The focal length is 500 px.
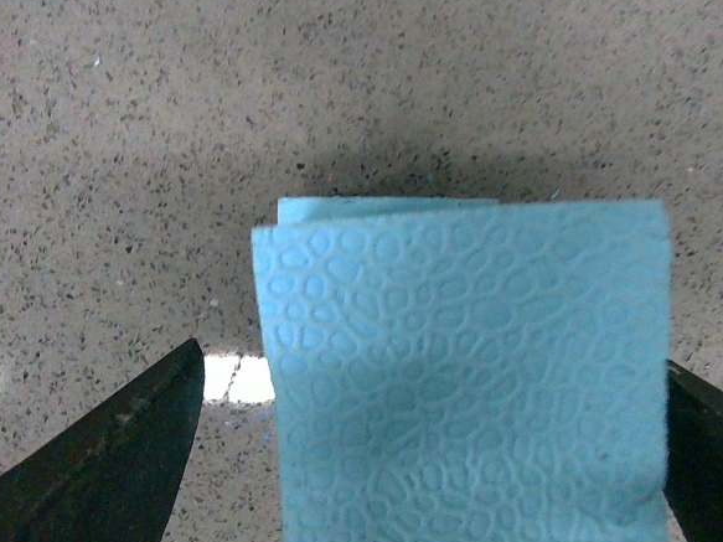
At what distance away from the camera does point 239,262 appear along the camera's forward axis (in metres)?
0.19

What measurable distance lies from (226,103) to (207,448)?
13.1cm

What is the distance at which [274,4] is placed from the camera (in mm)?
182

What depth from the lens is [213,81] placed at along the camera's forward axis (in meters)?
0.18

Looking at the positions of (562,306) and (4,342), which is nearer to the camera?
(562,306)

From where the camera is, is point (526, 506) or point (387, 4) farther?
point (387, 4)

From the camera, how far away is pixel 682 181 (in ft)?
0.63

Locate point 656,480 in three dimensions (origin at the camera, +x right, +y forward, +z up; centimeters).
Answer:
(4.5, 7.4, -3.2)

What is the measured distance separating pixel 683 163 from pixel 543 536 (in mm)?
175

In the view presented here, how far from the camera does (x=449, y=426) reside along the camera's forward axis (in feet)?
0.24

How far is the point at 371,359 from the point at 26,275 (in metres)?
0.17

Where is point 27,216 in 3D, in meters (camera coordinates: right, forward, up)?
(-0.124, 0.183, 0.020)

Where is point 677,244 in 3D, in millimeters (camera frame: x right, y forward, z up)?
(125, 194, 10)

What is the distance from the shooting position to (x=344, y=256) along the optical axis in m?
0.07

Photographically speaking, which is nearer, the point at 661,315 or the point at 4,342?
the point at 661,315

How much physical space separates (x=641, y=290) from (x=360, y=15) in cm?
15.5

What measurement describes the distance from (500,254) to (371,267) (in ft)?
0.06

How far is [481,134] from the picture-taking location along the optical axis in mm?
188

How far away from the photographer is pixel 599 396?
0.239ft

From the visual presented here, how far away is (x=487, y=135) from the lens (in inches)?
7.39
